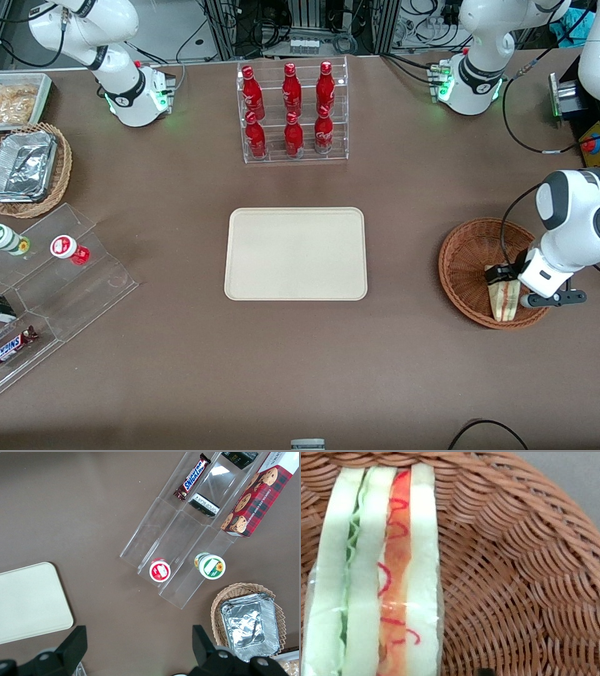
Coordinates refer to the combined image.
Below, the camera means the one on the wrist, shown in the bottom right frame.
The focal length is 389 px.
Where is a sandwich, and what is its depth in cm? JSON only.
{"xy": [376, 632], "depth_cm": 14.3}
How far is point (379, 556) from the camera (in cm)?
15.9
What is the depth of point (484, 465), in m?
0.18
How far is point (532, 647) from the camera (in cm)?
24.2
